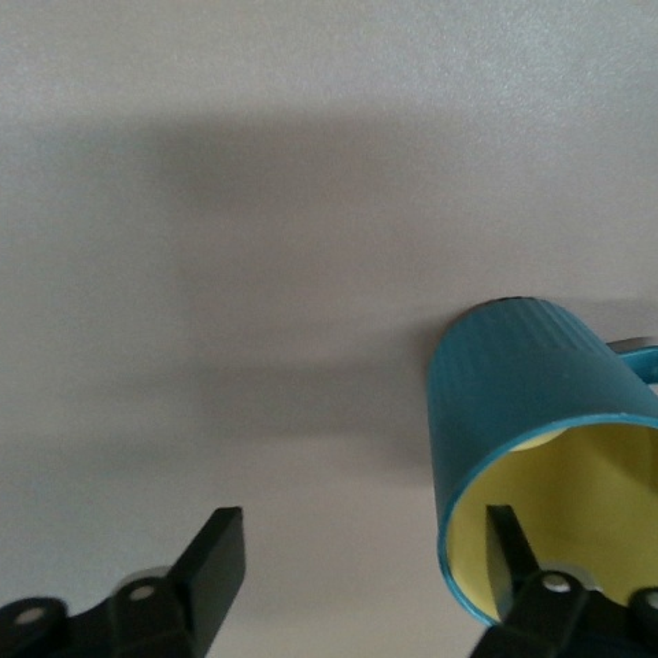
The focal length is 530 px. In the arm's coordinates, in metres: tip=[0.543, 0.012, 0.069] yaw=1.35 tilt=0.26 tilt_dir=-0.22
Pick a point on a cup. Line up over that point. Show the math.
Cup: at (583, 461)
Where the gripper would land: (372, 408)
Error right in the image ≈ 0.082 m
Error up in the image ≈ -0.007 m
Image right, in the arm's axes = (cos(yaw), sin(yaw)) = (cos(1.35), sin(1.35)) = (0.219, 0.976)
Image up, in the arm's axes = (-sin(yaw), cos(yaw)) = (-0.976, 0.219)
Move = error right × image right + error up × image up = 0.082 × (0.219, 0.976) + (-0.007) × (-0.976, 0.219) = (0.025, 0.078) m
Target = tip + move = (0.543, 0.012) + (0.025, 0.078) = (0.568, 0.090) m
Distance to move = √(0.025² + 0.078²) = 0.082 m
Lined up before moving (within 0.02 m)? 0.082 ≥ 0.02, so no
